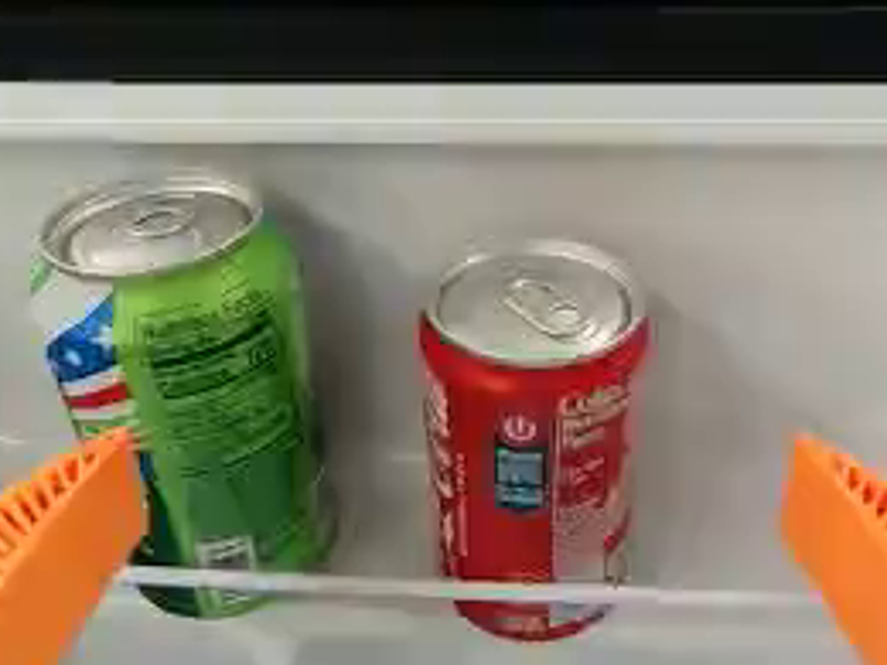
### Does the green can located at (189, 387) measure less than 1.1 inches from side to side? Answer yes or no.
No

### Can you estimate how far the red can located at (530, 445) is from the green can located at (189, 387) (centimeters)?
8.1 centimeters

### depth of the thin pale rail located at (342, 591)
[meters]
0.217 meters

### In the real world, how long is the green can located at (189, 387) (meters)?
0.103 meters

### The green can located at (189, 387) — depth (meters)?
0.190 meters

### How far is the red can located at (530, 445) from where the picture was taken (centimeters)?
18.9 centimeters

